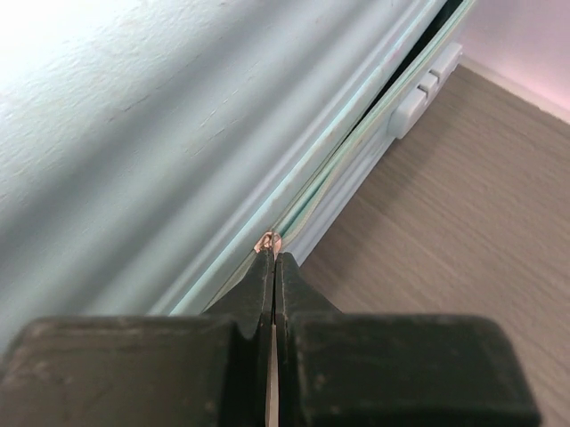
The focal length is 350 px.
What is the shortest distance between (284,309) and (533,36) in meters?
0.398

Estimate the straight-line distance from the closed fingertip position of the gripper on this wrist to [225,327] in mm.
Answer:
112

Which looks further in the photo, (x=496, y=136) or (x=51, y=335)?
(x=496, y=136)

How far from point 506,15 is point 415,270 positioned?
273 mm

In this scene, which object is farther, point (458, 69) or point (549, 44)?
point (458, 69)

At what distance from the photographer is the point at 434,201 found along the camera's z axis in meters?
0.304

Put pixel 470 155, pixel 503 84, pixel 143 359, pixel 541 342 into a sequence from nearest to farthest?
pixel 143 359 → pixel 541 342 → pixel 470 155 → pixel 503 84

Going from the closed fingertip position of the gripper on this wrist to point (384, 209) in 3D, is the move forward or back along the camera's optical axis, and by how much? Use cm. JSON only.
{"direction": "forward", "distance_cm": 15.5}

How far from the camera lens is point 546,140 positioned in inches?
12.70

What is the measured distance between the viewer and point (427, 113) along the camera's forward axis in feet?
1.147

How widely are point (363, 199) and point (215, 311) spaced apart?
0.811ft

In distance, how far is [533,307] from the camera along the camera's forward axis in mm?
257

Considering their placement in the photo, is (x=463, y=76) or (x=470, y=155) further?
(x=463, y=76)

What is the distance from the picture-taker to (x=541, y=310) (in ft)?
0.840

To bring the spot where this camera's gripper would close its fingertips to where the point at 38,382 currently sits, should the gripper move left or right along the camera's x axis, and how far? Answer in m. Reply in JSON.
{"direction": "left", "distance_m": 0.019}

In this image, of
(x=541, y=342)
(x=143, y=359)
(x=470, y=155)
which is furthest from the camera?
(x=470, y=155)

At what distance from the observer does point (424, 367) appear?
0.032 metres

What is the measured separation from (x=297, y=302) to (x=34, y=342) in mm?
64

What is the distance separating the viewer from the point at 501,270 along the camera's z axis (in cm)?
27.2

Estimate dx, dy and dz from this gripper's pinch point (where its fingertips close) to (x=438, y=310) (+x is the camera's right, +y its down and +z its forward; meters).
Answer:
(0.122, 0.052, 0.113)

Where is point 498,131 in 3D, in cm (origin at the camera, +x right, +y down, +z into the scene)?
(20.9, -8.3, 33.2)

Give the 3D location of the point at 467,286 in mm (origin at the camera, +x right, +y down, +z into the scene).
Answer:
(145, 53, 269)

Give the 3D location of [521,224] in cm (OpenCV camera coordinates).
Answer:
(20.0, 0.6, 28.8)

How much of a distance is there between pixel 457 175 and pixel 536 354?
0.153 metres

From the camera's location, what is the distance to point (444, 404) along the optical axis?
0.097 ft

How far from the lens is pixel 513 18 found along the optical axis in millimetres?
336
